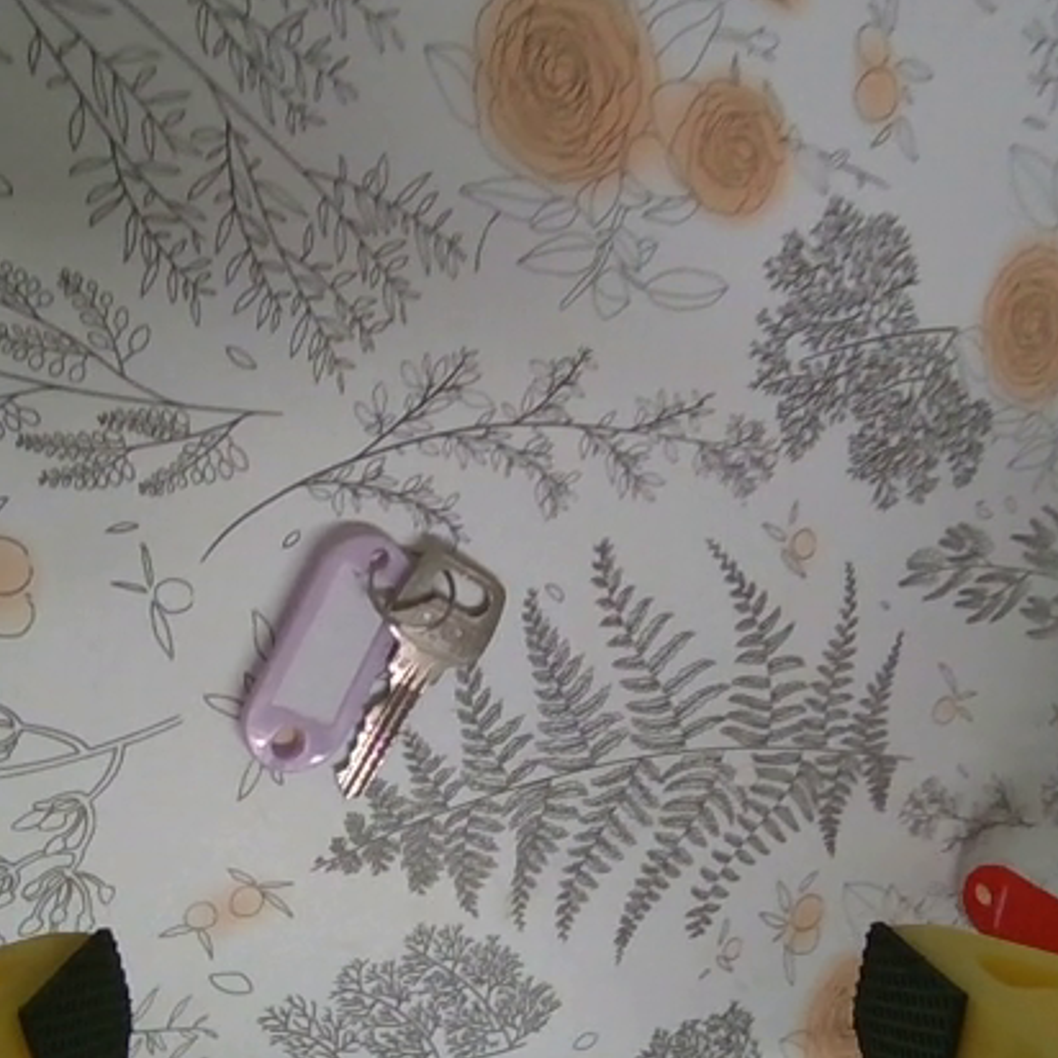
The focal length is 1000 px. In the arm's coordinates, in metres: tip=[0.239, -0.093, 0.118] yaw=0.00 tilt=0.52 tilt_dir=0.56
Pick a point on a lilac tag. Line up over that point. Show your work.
Lilac tag: pixel (317, 692)
Where the gripper would land: (245, 705)
Error right in the image: about 0.015 m
Error up in the image: about 0.000 m
Image right, in the arm's axes = (cos(yaw), sin(yaw)) = (cos(0.00), sin(0.00)) = (1.000, 0.000)
Image up, in the arm's axes = (-sin(yaw), cos(yaw)) = (0.000, 1.000)
Move = error right * image right + error up * image up = 0.015 * (1.000, 0.000) + 0.000 * (0.000, 1.000) = (0.015, 0.000) m
Target = tip + move = (0.239, -0.093) + (0.015, 0.000) = (0.254, -0.093) m
Distance to move = sqrt(0.015^2 + 0.000^2) = 0.015 m
Lined up already (within 0.02 m)? 0.015 < 0.02, so yes
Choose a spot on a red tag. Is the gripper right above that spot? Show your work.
Red tag: pixel (1043, 918)
Where the gripper would land: (245, 705)
Error right in the image: about 0.217 m
Error up in the image: about -0.090 m
Image right, in the arm's axes = (cos(yaw), sin(yaw)) = (cos(0.00), sin(0.00)) = (1.000, 0.000)
Image up, in the arm's axes = (-sin(yaw), cos(yaw)) = (0.000, 1.000)
Move = error right * image right + error up * image up = 0.217 * (1.000, 0.000) + (-0.090) * (0.000, 1.000) = (0.217, -0.090) m
Target = tip + move = (0.239, -0.093) + (0.217, -0.090) = (0.456, -0.183) m
Distance to move = sqrt(0.217^2 + (-0.090)^2) = 0.235 m
Lined up (within 0.02 m)? 0.235 >= 0.02, so no
